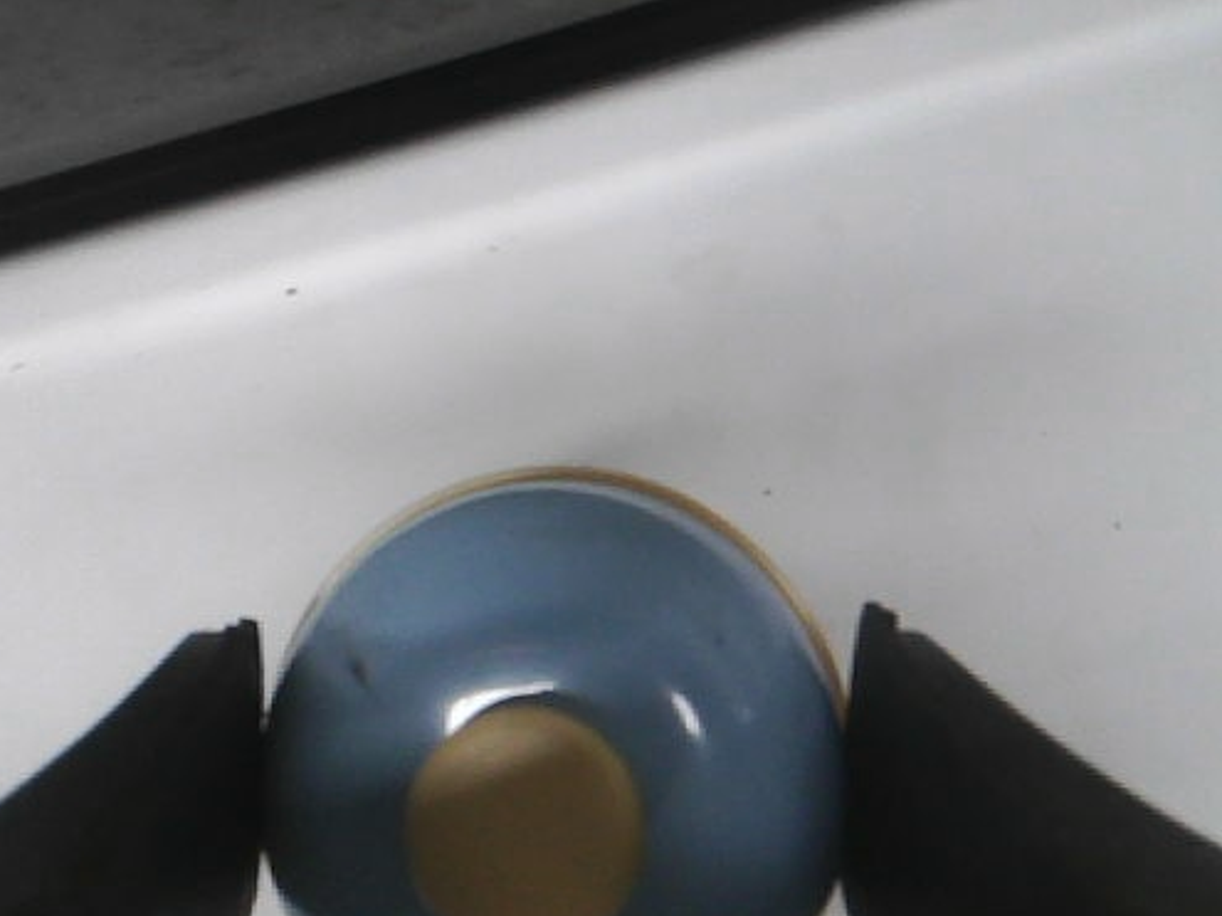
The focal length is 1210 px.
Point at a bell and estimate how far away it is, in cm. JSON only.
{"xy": [554, 788], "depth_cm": 9.7}
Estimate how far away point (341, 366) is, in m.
0.219
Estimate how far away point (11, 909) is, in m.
0.072
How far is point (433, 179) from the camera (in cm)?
22.2
